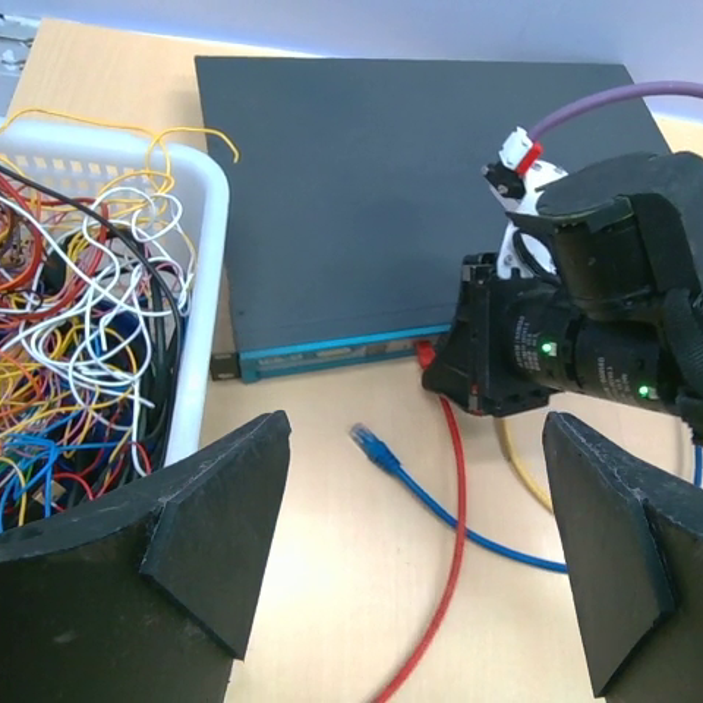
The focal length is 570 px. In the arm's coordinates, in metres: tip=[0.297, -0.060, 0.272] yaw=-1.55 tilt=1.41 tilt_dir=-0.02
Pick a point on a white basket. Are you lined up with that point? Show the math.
White basket: at (72, 160)
Going straight down, the gripper lands at: (341, 576)
Offset right in the picture ~ -0.188 m
Offset up in the picture ~ 0.217 m
Picture right, in the arm's axes = (cos(yaw), sin(yaw)) = (cos(-1.55), sin(-1.55)) = (0.021, -1.000)
Picture up, in the arm's axes = (-sin(yaw), cos(yaw)) = (1.000, 0.021)
Move = offset right * picture right + offset up * picture up = -0.188 * (0.021, -1.000) + 0.217 * (1.000, 0.021) = (0.213, 0.193) m
Goal = tip + move = (0.297, -0.060) + (0.213, 0.193) = (0.510, 0.133) m
Length of the move = sqrt(0.213**2 + 0.193**2) = 0.287 m
Lined up (within 0.02 m)? 0.287 >= 0.02, so no
